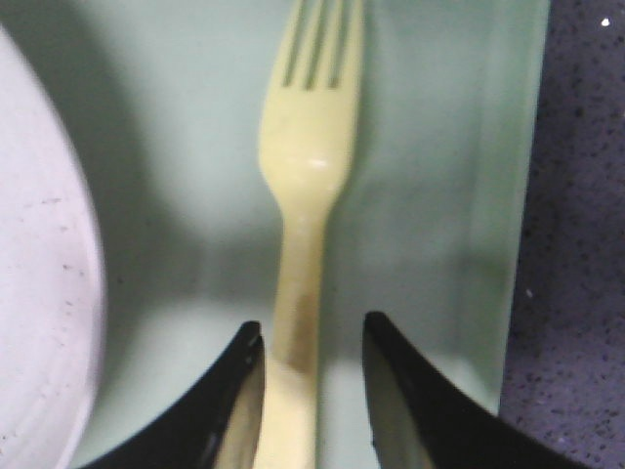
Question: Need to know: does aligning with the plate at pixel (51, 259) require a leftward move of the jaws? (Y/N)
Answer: Y.

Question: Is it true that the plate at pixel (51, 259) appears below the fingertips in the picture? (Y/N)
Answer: N.

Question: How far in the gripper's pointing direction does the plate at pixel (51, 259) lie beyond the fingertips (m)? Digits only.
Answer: 0.017

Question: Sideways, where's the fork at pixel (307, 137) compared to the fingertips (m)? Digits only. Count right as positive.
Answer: -0.004

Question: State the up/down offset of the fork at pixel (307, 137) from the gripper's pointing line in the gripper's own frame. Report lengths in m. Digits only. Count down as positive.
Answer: -0.048

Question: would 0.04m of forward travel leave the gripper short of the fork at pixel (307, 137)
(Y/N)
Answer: N.

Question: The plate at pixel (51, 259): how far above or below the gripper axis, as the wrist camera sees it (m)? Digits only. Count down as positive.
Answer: -0.017

